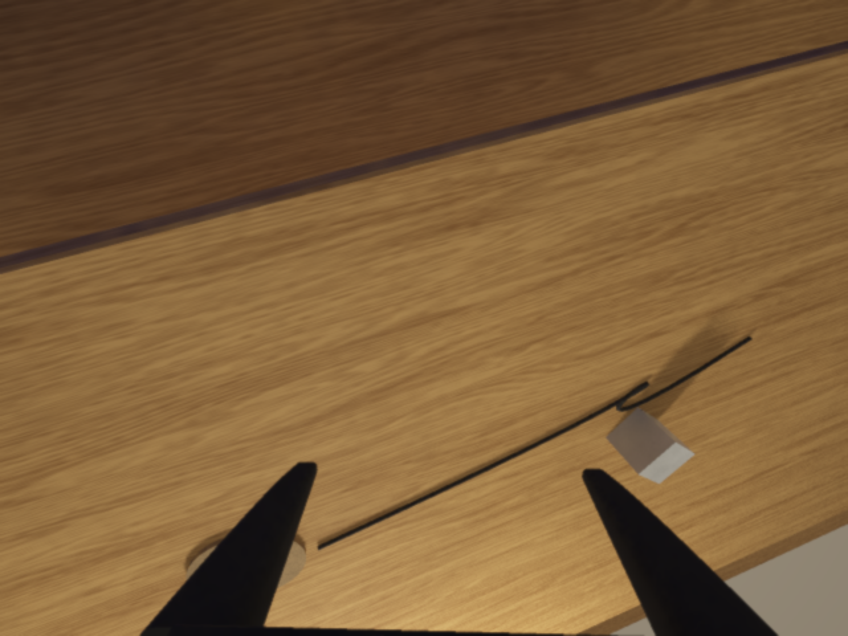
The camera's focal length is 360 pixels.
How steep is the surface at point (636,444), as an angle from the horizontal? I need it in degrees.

90

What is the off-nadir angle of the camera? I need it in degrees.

34

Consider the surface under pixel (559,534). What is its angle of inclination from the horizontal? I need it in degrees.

0

